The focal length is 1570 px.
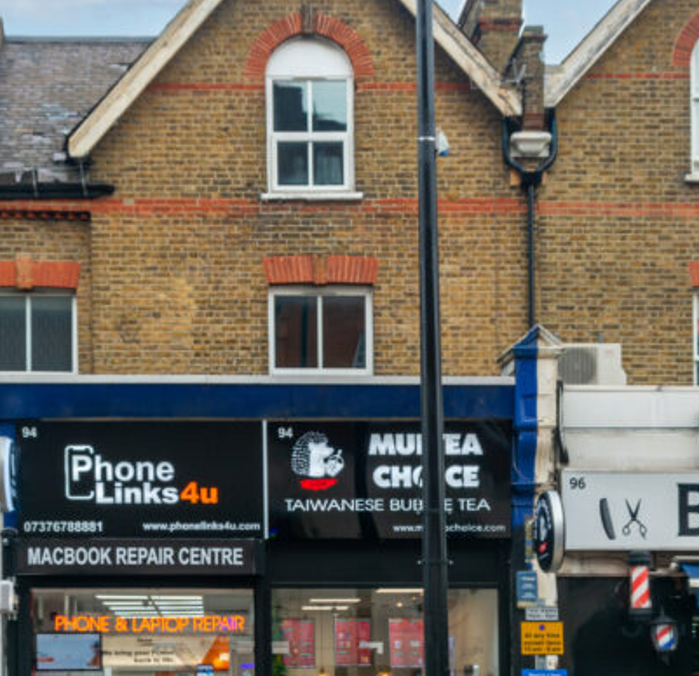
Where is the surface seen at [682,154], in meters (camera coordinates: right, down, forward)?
(3.88, -2.14, 18.52)

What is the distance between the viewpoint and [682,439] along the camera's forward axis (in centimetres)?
1577

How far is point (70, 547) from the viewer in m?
15.3

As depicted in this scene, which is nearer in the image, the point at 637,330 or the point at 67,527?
the point at 67,527

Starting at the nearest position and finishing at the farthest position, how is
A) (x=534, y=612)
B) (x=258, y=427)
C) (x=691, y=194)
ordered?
(x=534, y=612) < (x=258, y=427) < (x=691, y=194)

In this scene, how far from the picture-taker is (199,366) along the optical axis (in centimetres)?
1793

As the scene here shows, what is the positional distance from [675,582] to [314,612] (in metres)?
3.59

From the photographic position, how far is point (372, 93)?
18.4 meters

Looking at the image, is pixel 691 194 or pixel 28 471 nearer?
pixel 28 471

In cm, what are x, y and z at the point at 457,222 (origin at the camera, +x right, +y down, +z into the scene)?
(125, -134, 1829)

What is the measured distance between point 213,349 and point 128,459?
2726 millimetres

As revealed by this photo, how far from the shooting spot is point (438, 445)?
1292 centimetres

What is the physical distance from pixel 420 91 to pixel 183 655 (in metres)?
6.19

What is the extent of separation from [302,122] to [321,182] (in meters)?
0.73

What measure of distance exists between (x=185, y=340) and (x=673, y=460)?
5.68 meters

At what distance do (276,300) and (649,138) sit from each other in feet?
15.5

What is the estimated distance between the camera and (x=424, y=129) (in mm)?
13142

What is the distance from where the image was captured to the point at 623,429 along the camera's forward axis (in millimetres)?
15712

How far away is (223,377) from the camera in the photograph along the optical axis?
50.5ft

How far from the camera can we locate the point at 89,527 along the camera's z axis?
1544 centimetres

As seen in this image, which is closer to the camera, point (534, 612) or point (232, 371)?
point (534, 612)

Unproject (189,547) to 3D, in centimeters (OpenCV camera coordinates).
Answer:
(-157, 206, 1537)

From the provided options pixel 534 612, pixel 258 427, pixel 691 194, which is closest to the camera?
pixel 534 612
